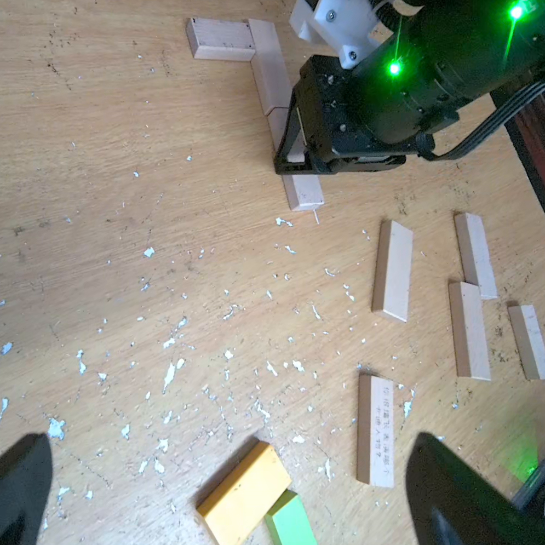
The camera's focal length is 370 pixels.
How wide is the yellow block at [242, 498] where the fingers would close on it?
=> approx. 3.3 cm
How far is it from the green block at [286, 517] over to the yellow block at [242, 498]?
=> approx. 3.7 cm
